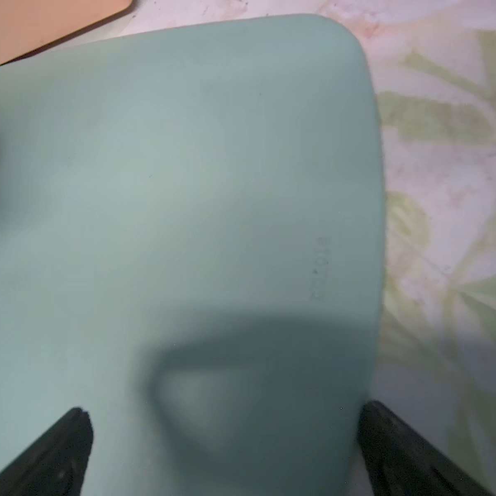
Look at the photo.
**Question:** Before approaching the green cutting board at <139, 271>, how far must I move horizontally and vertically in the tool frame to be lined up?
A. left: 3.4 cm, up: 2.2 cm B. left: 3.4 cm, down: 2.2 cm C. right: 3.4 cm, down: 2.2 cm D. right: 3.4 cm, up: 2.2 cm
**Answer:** A

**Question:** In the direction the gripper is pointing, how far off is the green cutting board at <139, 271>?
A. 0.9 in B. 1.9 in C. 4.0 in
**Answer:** B

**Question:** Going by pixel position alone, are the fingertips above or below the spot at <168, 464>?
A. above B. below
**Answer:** A

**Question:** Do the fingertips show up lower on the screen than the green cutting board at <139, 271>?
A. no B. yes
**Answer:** B

